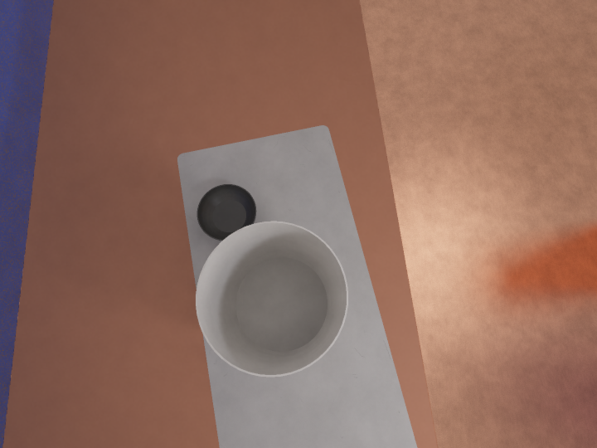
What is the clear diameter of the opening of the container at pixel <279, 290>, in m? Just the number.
0.135
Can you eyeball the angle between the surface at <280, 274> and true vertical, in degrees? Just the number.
90
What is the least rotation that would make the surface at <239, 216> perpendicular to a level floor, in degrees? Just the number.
90
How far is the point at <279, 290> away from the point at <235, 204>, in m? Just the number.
0.149
